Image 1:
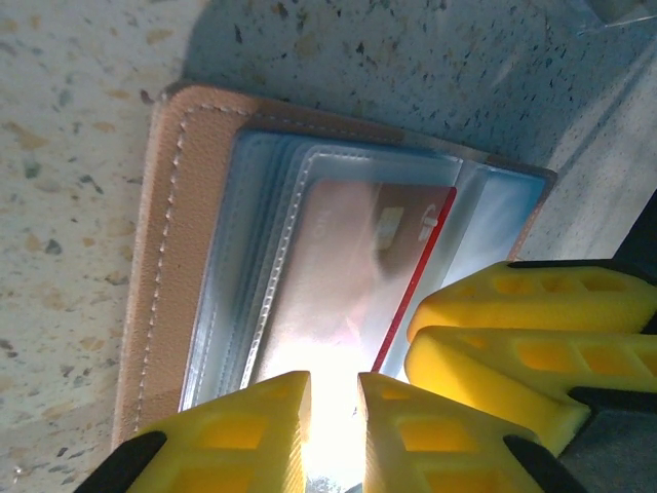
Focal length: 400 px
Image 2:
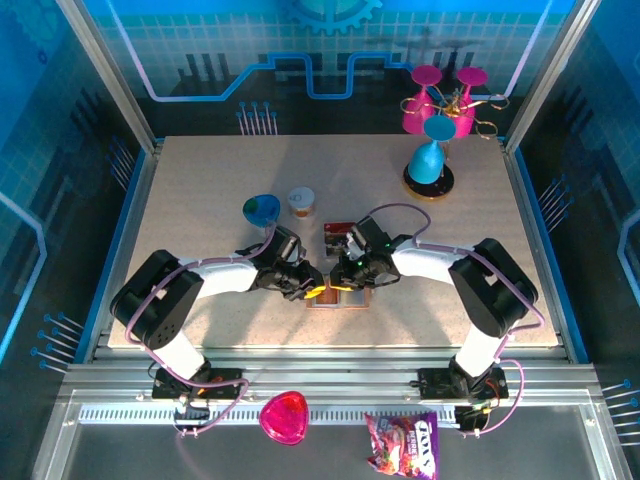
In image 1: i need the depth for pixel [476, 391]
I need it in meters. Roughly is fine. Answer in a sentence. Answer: I'd say 0.09 m.
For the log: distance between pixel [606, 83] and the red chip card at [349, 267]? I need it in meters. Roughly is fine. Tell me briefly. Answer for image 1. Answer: Around 0.18 m, point to point.
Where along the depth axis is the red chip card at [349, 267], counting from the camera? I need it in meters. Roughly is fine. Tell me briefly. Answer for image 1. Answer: About 0.09 m from the camera.
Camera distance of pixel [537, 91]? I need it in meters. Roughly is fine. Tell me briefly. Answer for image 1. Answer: 0.14 m, roughly.
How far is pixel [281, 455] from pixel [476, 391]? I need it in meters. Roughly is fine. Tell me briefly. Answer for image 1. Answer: Estimated: 0.05 m.
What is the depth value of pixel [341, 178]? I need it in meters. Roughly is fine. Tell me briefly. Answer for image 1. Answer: About 0.07 m from the camera.
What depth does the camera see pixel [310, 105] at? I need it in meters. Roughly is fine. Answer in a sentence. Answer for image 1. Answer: I'd say 0.08 m.
